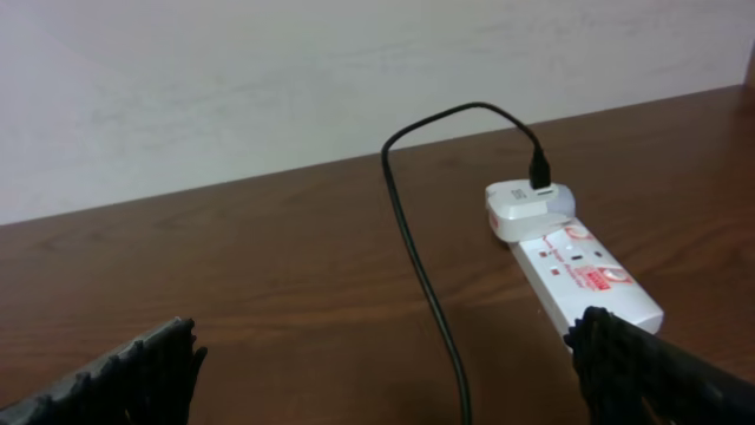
To center on the white power-strip socket, the arm must translate right.
Along where the gripper points, the separation between its tips and the white power-strip socket is 170 mm.
